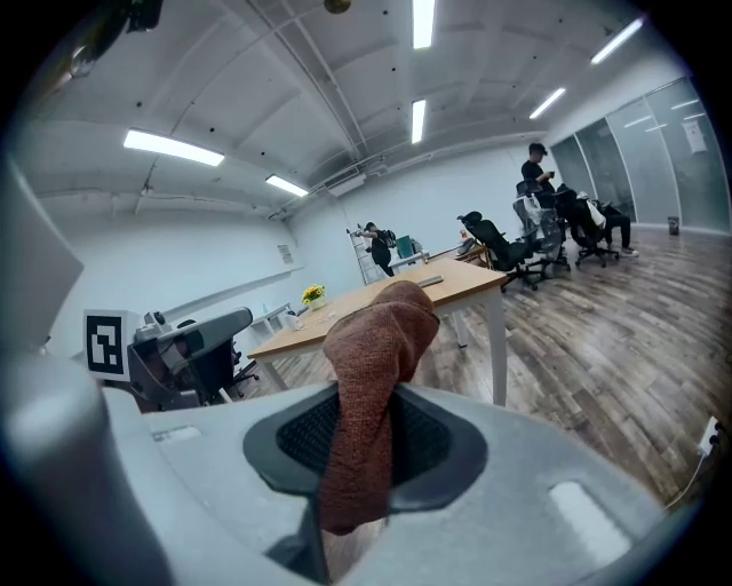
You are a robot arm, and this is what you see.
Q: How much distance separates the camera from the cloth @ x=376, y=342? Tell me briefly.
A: The camera sees the cloth @ x=376, y=342 at a depth of 9.7cm.
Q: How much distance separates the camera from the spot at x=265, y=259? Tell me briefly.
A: The camera sees the spot at x=265, y=259 at a depth of 381.7cm.
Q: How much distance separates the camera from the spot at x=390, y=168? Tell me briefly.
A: The camera sees the spot at x=390, y=168 at a depth of 369.4cm.
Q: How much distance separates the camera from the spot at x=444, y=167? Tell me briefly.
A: The camera sees the spot at x=444, y=167 at a depth of 369.9cm.
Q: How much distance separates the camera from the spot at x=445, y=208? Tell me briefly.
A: The camera sees the spot at x=445, y=208 at a depth of 396.7cm.
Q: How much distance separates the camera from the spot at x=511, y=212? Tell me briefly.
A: The camera sees the spot at x=511, y=212 at a depth of 351.5cm.
